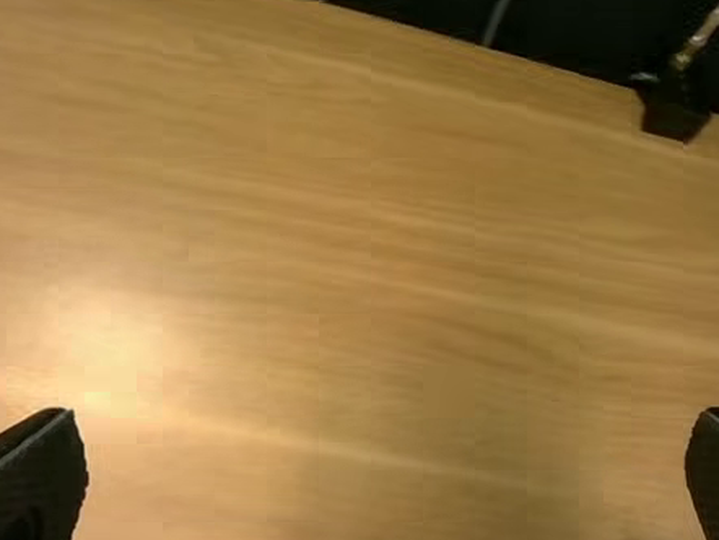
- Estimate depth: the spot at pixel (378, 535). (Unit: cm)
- 32.7 cm
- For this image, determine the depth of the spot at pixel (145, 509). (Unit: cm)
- 31.2 cm
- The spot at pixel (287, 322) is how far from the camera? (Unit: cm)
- 37.3 cm
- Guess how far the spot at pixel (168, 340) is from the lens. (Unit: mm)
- 354 mm
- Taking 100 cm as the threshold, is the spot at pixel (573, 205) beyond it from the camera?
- no
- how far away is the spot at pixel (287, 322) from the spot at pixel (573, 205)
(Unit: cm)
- 23.0 cm
